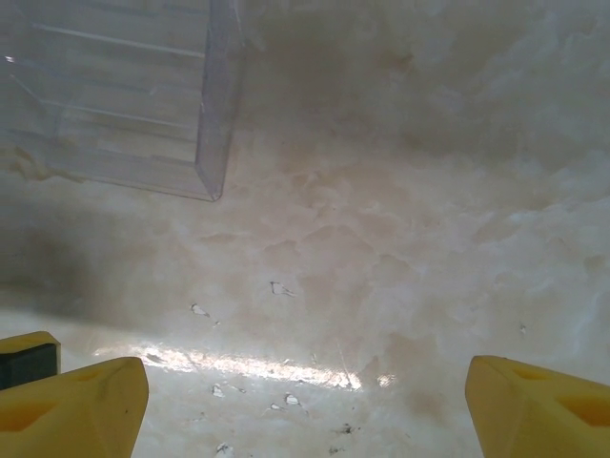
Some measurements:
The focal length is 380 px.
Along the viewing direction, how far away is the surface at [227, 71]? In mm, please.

219 mm.

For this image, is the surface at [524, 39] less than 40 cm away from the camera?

Yes.

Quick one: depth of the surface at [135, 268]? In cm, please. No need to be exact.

23 cm.

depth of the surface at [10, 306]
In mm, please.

235 mm.

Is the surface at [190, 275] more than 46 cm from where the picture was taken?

No.

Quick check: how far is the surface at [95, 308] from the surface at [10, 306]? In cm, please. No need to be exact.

5 cm.

